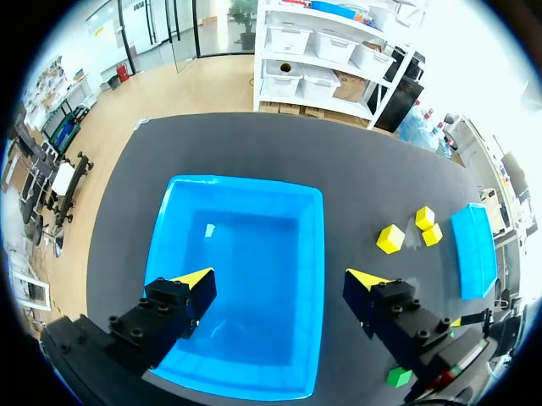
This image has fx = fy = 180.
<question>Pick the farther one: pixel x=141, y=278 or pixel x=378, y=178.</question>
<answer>Pixel x=378, y=178.</answer>
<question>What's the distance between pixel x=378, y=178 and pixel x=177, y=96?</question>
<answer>Around 81 in.</answer>
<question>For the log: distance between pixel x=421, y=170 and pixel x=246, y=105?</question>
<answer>Around 60 in.</answer>
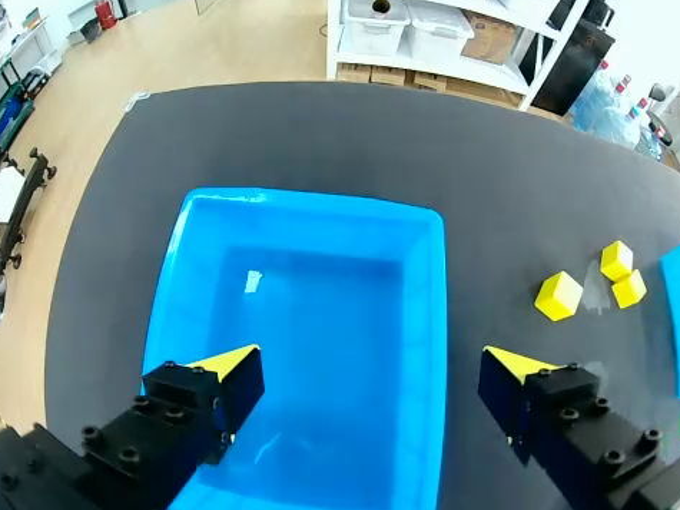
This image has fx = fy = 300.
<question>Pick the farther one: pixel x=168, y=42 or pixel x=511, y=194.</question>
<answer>Pixel x=168, y=42.</answer>
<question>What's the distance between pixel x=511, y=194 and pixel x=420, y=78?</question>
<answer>Around 56 in.</answer>
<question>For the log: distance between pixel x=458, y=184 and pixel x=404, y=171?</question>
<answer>Around 2 in.</answer>
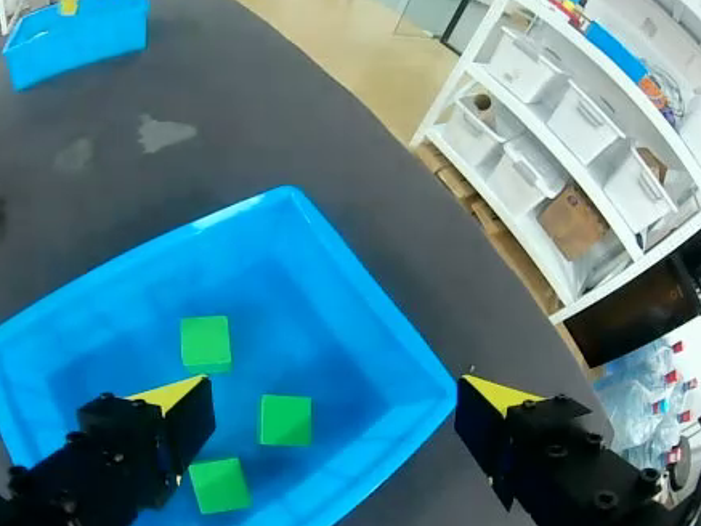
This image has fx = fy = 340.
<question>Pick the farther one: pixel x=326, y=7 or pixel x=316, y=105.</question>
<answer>Pixel x=326, y=7.</answer>
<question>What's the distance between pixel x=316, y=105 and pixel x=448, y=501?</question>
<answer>Around 17 in.</answer>
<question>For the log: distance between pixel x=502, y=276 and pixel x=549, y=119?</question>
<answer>Around 44 in.</answer>
